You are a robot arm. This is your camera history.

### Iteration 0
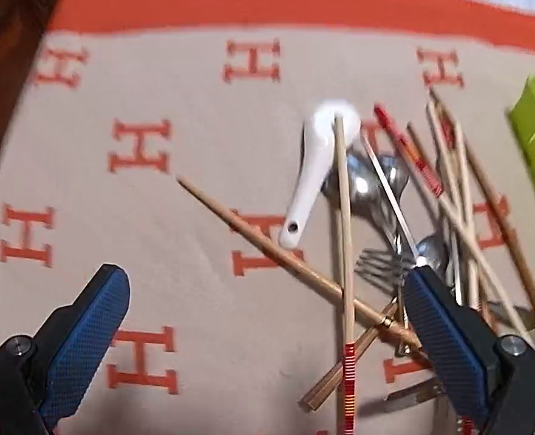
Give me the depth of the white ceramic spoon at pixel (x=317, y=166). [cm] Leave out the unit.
24.8
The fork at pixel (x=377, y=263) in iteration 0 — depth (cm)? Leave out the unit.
24.2

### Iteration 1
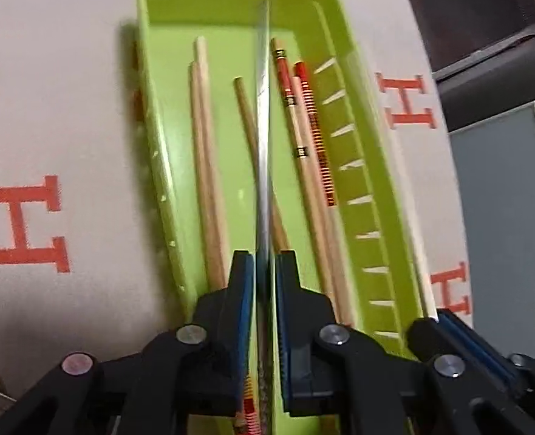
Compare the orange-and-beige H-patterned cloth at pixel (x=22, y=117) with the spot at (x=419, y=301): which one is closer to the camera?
orange-and-beige H-patterned cloth at pixel (x=22, y=117)
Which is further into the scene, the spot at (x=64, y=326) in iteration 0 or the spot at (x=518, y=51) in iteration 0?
spot at (x=518, y=51) in iteration 0
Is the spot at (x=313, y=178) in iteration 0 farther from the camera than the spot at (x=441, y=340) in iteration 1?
Yes.

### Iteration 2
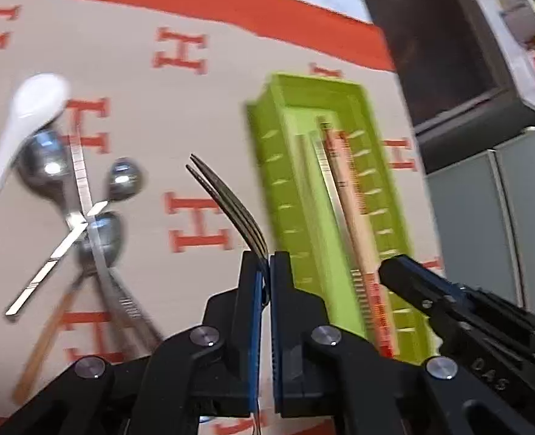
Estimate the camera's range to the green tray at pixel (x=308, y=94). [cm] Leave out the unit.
34.2

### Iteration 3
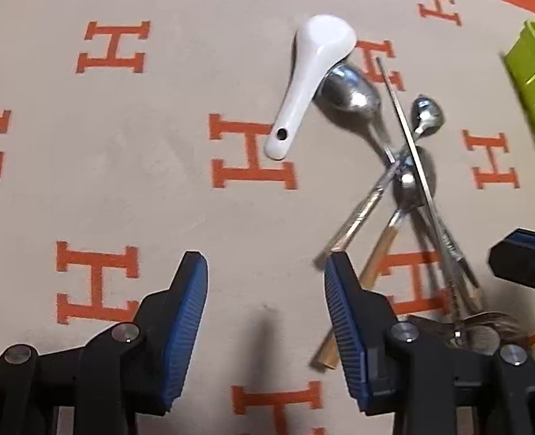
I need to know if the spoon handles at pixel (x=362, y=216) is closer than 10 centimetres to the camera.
No.
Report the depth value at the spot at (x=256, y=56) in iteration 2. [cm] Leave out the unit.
34.7
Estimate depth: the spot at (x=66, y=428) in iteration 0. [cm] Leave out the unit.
19.5

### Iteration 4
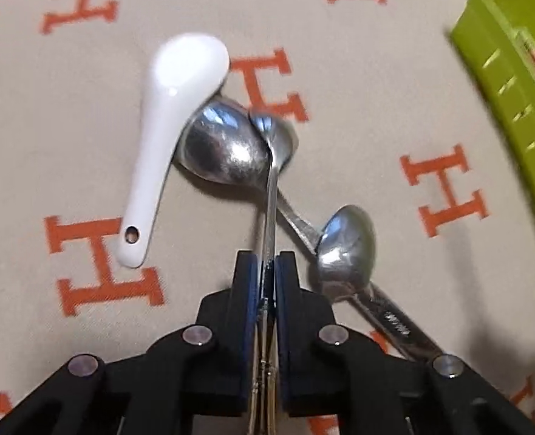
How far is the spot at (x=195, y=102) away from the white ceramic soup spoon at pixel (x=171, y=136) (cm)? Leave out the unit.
2.0
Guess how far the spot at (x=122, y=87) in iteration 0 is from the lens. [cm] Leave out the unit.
27.6
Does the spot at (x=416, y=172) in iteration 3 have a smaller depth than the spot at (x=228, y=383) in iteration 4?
No.
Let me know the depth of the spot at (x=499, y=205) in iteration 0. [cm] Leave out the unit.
25.8
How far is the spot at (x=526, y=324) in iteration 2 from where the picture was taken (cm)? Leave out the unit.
18.2
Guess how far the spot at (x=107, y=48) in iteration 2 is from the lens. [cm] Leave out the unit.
26.2
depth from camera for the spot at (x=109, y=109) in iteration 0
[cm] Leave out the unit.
26.9
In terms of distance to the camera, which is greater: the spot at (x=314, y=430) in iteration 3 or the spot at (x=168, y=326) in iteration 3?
spot at (x=314, y=430) in iteration 3
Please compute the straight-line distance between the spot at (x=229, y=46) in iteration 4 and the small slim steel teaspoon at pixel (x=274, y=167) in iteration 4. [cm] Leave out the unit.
7.6
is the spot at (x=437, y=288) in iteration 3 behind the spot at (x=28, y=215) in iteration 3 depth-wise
Yes.
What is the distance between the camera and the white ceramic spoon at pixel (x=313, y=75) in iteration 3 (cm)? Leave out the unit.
21.1
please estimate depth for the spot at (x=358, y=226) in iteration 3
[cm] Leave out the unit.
20.8
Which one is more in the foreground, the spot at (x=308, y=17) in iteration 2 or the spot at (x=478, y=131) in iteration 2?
spot at (x=308, y=17) in iteration 2
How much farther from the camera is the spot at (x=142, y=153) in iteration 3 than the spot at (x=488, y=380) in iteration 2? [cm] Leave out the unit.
6.6
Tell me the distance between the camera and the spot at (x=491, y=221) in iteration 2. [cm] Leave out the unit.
65.3
